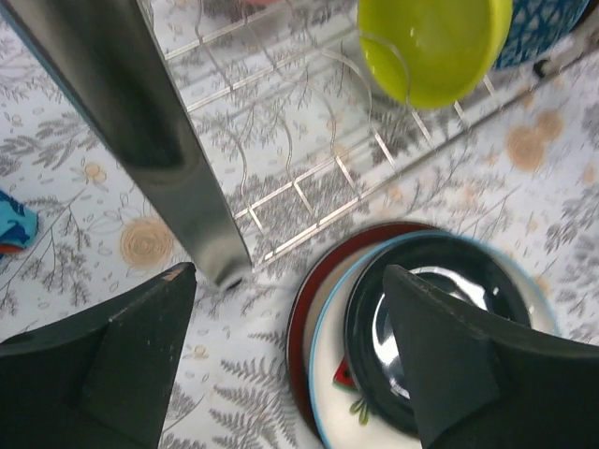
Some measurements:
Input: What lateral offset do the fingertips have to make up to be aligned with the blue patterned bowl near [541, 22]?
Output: 17.4 cm right
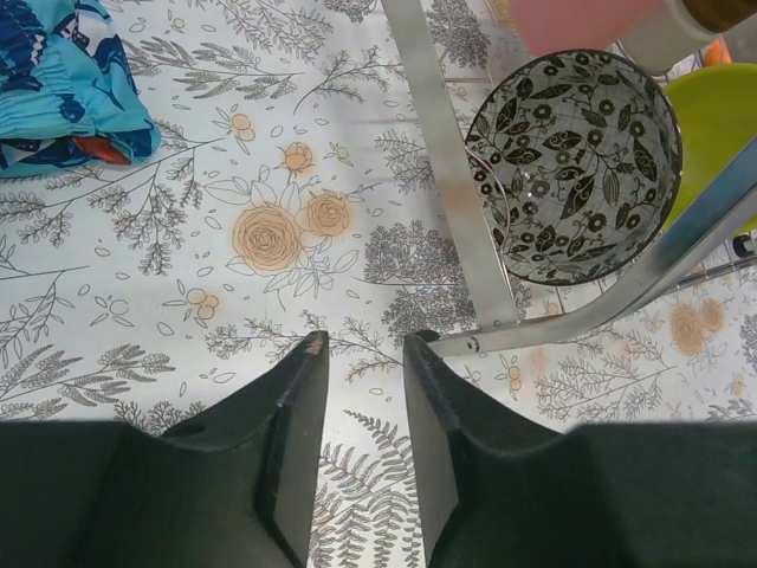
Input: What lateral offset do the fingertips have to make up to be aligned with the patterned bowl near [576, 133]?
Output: 12.1 cm right
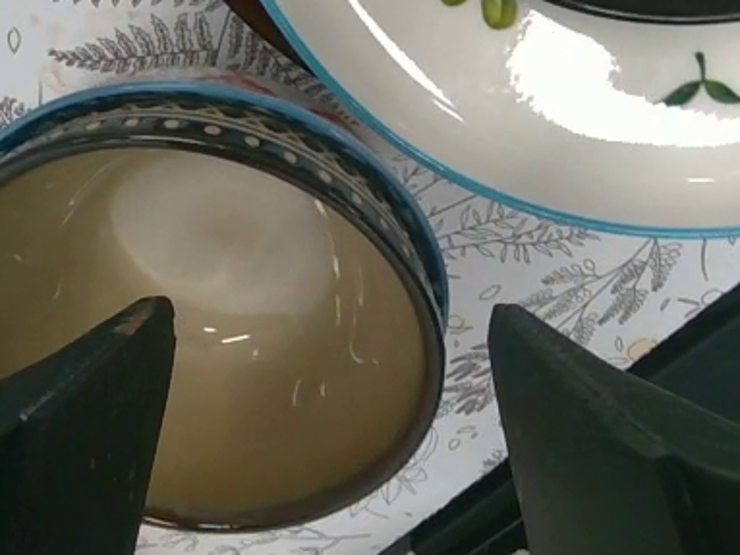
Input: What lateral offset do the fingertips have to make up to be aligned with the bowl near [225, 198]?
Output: 2.8 cm left
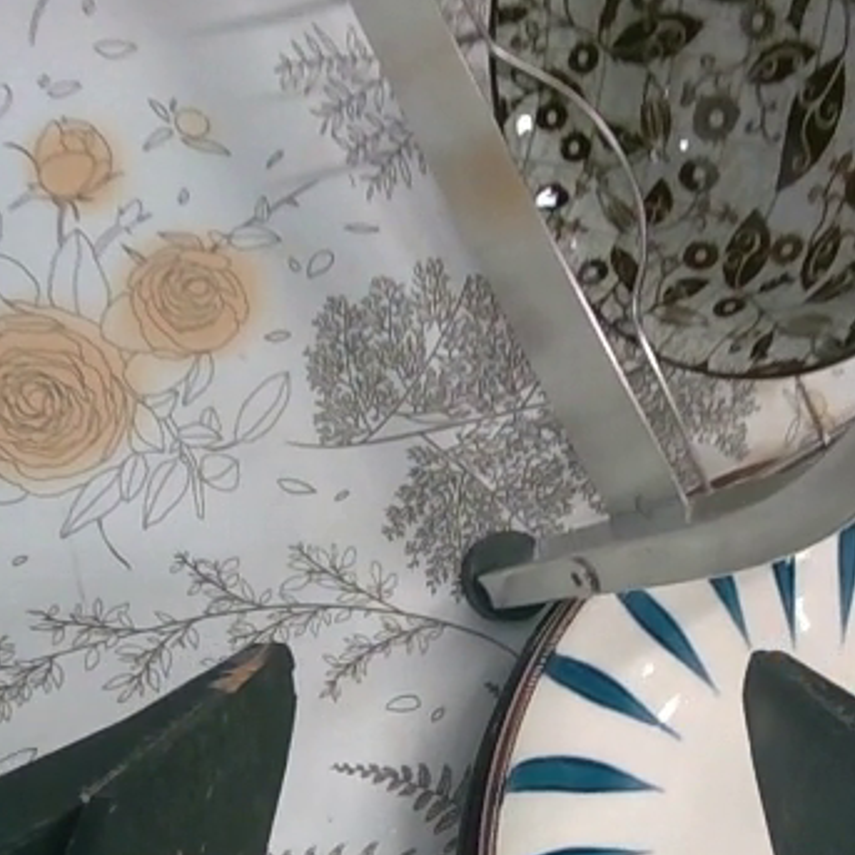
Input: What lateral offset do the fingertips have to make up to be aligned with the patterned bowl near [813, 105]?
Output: 6.6 cm right
